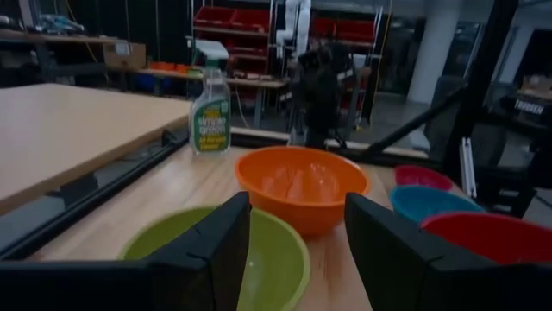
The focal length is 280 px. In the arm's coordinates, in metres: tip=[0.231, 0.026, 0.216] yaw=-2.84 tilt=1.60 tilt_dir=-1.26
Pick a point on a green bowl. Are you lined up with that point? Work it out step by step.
Green bowl: pixel (258, 250)
Going straight down, the gripper lands: below the image
Gap right in the image ~ -0.019 m
Gap up in the image ~ 0.198 m
Image right, in the arm's axes = (cos(yaw), sin(yaw)) = (cos(-2.84), sin(-2.84)) = (-0.955, -0.297)
Image up, in the arm's axes = (-sin(yaw), cos(yaw)) = (0.297, -0.955)
Move = gap right * image right + gap up * image up = -0.019 * (-0.955, -0.297) + 0.198 * (0.297, -0.955) = (0.077, -0.183) m
Target = tip + move = (0.231, 0.026) + (0.077, -0.183) = (0.308, -0.157) m
Distance to move = sqrt(0.077**2 + (-0.183)**2) = 0.199 m
Lined up (within 0.02 m)? 0.199 >= 0.02, so no
